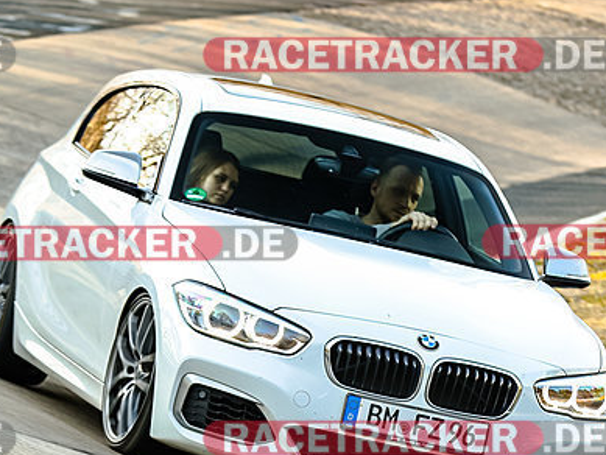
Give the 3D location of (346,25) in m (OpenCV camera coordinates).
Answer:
(0.55, -2.56, 48.36)

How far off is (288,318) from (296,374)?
0.28 m

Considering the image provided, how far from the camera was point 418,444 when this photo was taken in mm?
15154

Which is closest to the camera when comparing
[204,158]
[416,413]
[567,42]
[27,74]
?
[416,413]

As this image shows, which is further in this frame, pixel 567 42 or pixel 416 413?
pixel 567 42

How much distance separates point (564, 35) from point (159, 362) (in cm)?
3623

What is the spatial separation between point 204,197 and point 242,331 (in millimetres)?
2470

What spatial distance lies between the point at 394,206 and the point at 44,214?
7.60 feet

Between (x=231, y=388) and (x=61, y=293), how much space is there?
333cm

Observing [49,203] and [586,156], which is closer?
[49,203]

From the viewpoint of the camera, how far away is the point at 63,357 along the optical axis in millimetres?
18279

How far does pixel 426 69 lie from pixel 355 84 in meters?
2.74

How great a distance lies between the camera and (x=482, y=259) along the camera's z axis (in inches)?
710

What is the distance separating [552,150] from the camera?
140 feet

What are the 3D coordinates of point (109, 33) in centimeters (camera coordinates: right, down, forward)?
(-227, -228, 4486)

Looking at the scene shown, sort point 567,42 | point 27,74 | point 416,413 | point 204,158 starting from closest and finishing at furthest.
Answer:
point 416,413 < point 204,158 < point 27,74 < point 567,42

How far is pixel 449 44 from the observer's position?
161ft

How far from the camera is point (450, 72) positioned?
4728cm

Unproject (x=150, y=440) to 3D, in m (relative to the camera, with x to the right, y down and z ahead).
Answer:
(-0.64, 0.89, 15.90)

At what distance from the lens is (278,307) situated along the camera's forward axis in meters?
15.3

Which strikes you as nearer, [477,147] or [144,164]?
[144,164]

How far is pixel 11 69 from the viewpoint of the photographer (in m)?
40.8

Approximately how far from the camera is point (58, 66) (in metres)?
41.5
